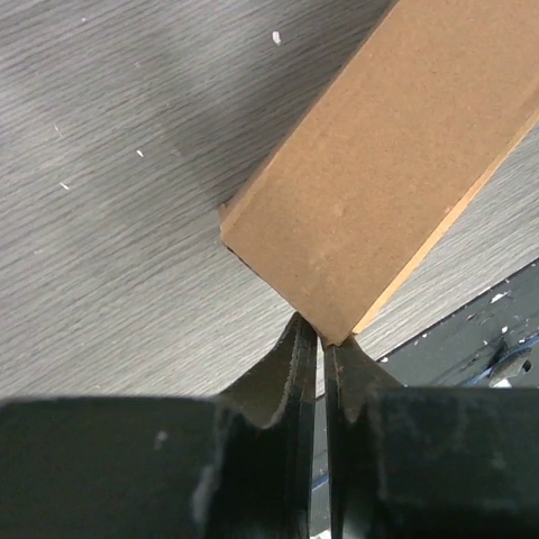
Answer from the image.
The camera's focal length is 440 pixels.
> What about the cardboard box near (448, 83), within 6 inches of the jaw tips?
Yes.
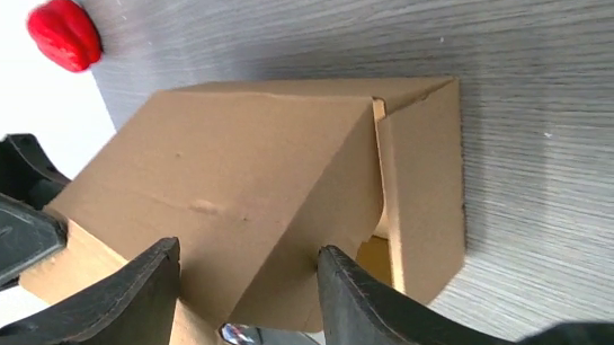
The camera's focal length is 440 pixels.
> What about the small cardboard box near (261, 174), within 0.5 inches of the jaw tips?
No.
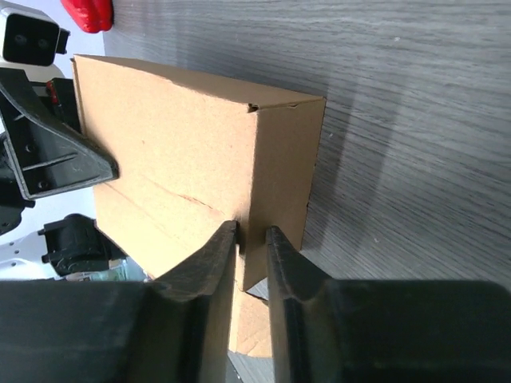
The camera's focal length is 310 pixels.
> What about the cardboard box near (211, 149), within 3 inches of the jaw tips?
Yes.
